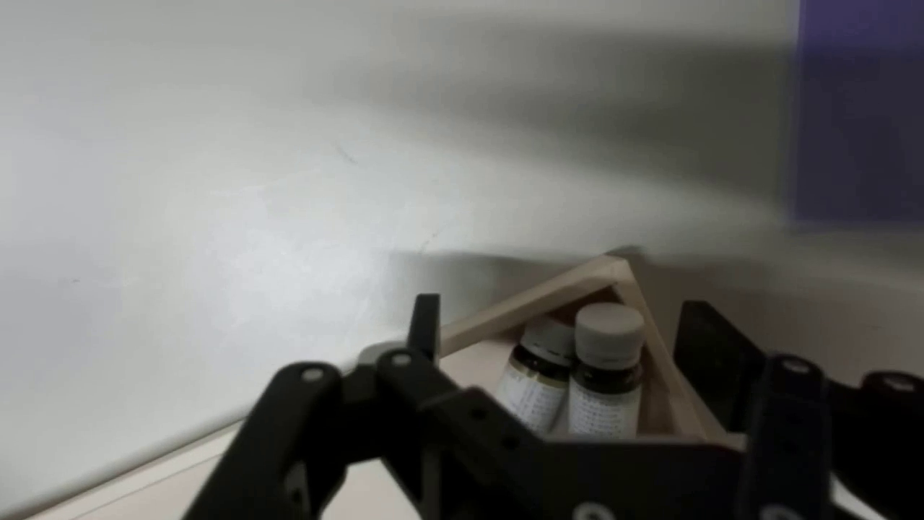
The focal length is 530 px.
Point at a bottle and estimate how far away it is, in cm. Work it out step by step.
Position in the image: (604, 388)
Opposite edges: (573, 367), (641, 372)
Span in pixels = √((641 − 573)² + (372 − 367)²) = 68 px
Actual span ≈ 2.2 cm
Depth = focal length × actual span / span in pixels = 530 × 2.2 / 68 = 17.1 cm
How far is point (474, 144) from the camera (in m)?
0.201
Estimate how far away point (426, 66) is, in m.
0.198
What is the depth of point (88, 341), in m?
0.211
